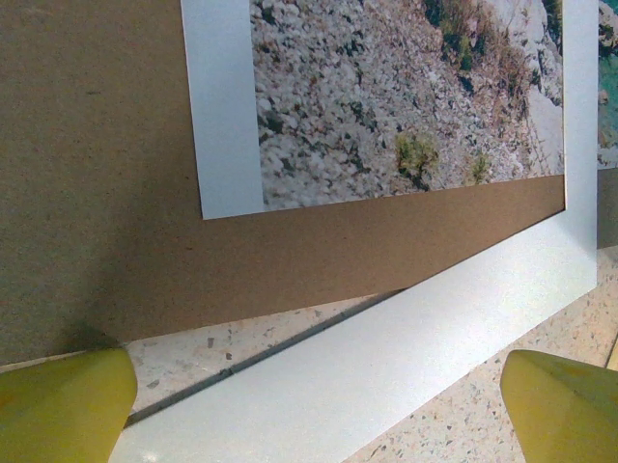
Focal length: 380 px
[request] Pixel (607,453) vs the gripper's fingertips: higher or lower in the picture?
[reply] Pixel (607,453) is lower in the picture.
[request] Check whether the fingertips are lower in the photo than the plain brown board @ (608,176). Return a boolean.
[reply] True.
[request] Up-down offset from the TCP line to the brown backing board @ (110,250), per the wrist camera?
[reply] Roughly 3.0 centimeters up.
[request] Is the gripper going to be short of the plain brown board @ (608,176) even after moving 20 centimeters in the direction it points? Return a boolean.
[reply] False
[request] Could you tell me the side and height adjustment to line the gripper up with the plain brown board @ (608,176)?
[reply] Translate 15.1 centimeters to the right and 1.1 centimeters up.
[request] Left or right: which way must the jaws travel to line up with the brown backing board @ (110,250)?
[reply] My answer: left.
